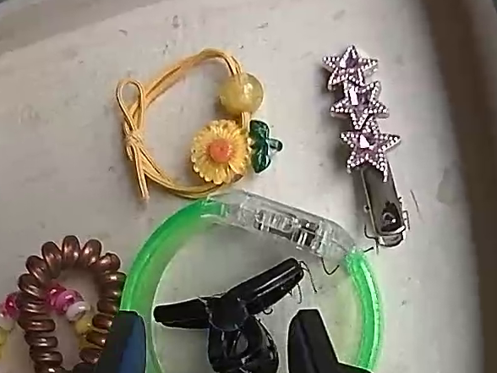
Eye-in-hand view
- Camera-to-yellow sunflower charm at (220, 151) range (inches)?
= 6.0
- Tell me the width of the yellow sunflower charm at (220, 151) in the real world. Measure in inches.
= 0.7
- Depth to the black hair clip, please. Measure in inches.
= 5.4
